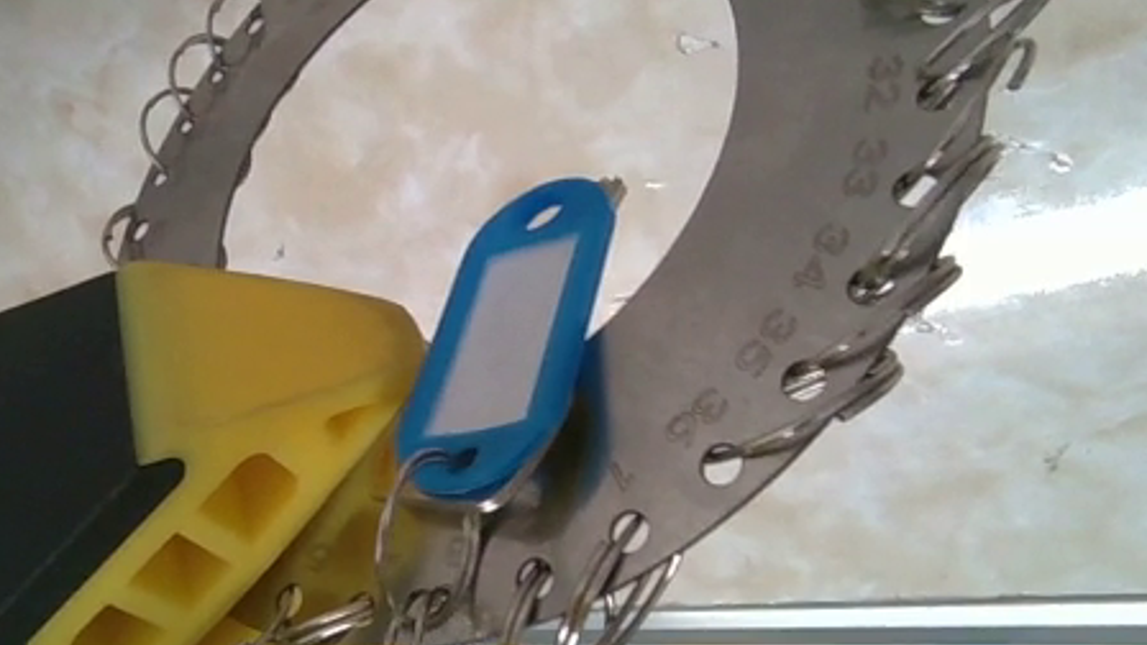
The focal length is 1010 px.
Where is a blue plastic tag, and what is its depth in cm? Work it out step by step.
Position in the image: (495, 387)
Edges: (454, 496), (574, 180)
Size in the image = √((574 - 454)² + (496 - 180)²) = 338 px
True size ≈ 4.2 cm
Distance = focal length × true size / size in the image = 1010 × 4.2 / 338 = 12.6 cm
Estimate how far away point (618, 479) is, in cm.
10.5
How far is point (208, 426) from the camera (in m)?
0.111
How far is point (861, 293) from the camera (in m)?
0.098
